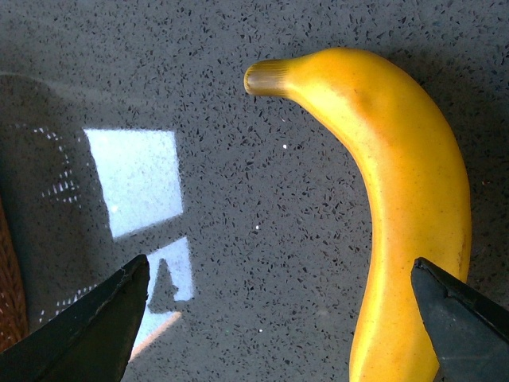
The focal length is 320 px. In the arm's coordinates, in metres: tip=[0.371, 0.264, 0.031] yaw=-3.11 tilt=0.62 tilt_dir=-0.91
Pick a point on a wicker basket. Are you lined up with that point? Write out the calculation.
Wicker basket: at (13, 308)
Spot straight below the gripper: (324, 231)
Offset right in the image ≈ -0.259 m
Offset up in the image ≈ -0.085 m
Image right, in the arm's axes = (cos(yaw), sin(yaw)) = (cos(-3.11), sin(-3.11)) = (-1.000, -0.032)
Image up, in the arm's axes = (-sin(yaw), cos(yaw)) = (0.032, -1.000)
Move = offset right · image right + offset up · image up = -0.259 · (-1.000, -0.032) + (-0.085) · (0.032, -1.000) = (0.256, 0.093) m
Goal = tip + move = (0.371, 0.264) + (0.256, 0.093) = (0.627, 0.357) m
Distance to move = √(0.256² + 0.093²) = 0.272 m
Lined up (within 0.02 m)? 0.272 ≥ 0.02, so no
